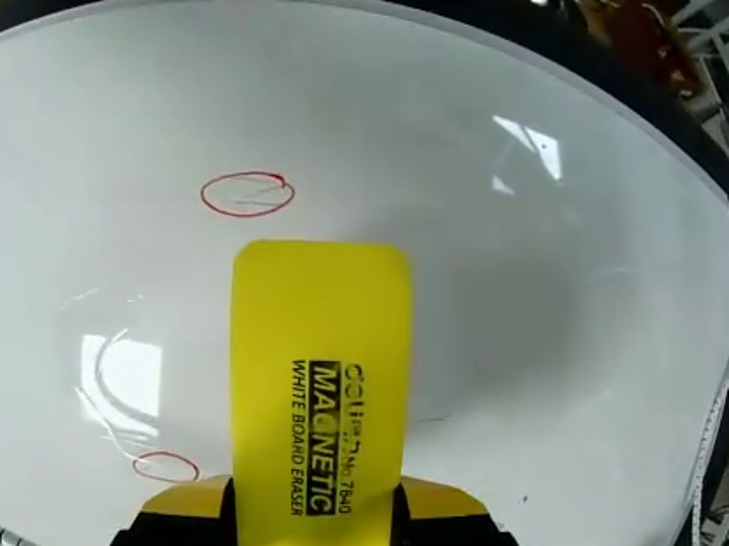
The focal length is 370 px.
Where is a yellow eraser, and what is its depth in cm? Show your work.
Position in the image: (323, 314)
Edge pixels: (232, 416), (405, 416)
Size in the image = 405 - 232 = 173 px
Physical size: about 4.3 cm
Depth = focal length * physical size / size in the image = 370 * 4.3 / 173 = 9.2 cm
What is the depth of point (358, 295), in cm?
9.1
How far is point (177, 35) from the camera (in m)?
0.171
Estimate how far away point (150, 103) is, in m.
0.174
